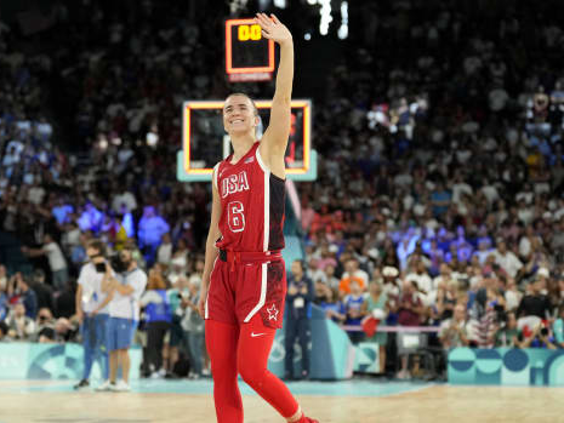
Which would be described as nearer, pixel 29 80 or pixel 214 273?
pixel 214 273

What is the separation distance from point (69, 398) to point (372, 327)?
5.88 m

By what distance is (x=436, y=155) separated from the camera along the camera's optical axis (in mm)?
23599

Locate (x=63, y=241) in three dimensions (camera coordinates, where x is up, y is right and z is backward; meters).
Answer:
(-0.61, -4.40, -22.15)

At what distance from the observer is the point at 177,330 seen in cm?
1753

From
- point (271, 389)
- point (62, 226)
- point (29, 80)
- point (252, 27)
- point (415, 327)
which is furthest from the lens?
point (29, 80)

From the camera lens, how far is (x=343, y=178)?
919 inches

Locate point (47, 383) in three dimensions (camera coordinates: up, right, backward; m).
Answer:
(-2.50, -3.40, -15.98)

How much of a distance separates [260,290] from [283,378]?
34.7ft

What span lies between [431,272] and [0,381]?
297 inches

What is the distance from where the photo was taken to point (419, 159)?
23.6 metres

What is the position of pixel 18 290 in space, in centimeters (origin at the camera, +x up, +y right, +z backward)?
(-137, -458, -1912)

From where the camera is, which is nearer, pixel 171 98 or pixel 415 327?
pixel 415 327

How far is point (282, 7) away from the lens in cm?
2663

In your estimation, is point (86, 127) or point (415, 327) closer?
point (415, 327)

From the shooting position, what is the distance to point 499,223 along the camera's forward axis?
67.3 ft

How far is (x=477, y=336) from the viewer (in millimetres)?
16692

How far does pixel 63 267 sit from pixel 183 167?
7648mm

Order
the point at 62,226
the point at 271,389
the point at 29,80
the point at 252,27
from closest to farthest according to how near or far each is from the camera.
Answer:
the point at 271,389, the point at 252,27, the point at 62,226, the point at 29,80

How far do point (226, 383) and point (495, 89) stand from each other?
1973 cm

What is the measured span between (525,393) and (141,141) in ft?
45.2

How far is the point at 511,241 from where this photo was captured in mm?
19944

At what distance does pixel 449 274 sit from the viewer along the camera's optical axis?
17.8 metres
